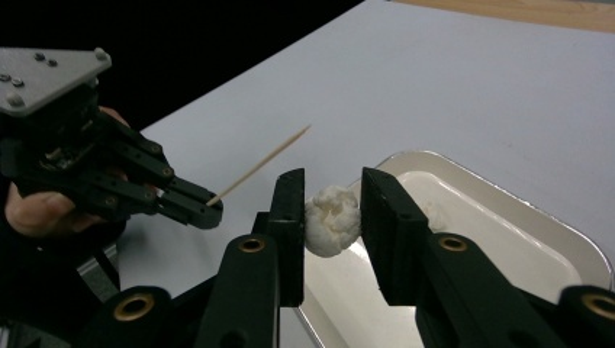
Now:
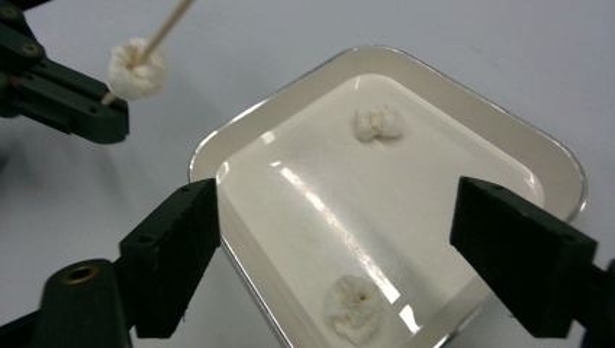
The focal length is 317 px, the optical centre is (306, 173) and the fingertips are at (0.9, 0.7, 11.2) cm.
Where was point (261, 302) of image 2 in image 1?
out of view
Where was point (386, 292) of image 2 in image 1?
out of view
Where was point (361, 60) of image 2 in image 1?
[407, 161]
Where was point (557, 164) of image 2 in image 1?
[589, 255]
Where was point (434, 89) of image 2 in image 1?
[470, 185]
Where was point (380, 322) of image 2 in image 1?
out of view
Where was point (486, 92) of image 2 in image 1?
[518, 185]
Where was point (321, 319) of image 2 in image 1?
out of view
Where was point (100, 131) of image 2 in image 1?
[204, 222]
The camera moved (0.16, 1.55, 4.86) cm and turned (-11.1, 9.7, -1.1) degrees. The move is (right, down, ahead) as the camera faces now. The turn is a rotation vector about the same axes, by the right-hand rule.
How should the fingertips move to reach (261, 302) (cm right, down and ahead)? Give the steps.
Same point in image 1: out of view, so can't triangulate
Depth by eye: about 12.6 cm
Right of the camera = (x - centre x) * depth / focal length = (261 - 306) * 12.6 / 317 = -1.8 cm
Down from the camera = (y - centre y) * depth / focal length = (302 - 173) * 12.6 / 317 = 5.1 cm
Offset = (right, down, depth) - fingertips = (-1.8, 5.1, 12.6) - (0.9, 0.7, 11.2) = (-2.7, 4.4, 1.4) cm
Would closing now pinch that exact spot? no
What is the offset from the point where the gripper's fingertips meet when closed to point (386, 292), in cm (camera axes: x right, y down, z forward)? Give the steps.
Same point in image 1: out of view, so can't triangulate
Depth by eye: about 13.7 cm
Right of the camera = (x - centre x) * depth / focal length = (386 - 306) * 13.7 / 317 = 3.5 cm
Down from the camera = (y - centre y) * depth / focal length = (292 - 173) * 13.7 / 317 = 5.1 cm
Offset = (right, down, depth) - fingertips = (3.5, 5.1, 13.7) - (0.9, 0.7, 11.2) = (2.6, 4.4, 2.5) cm
Would closing now pinch that exact spot? no
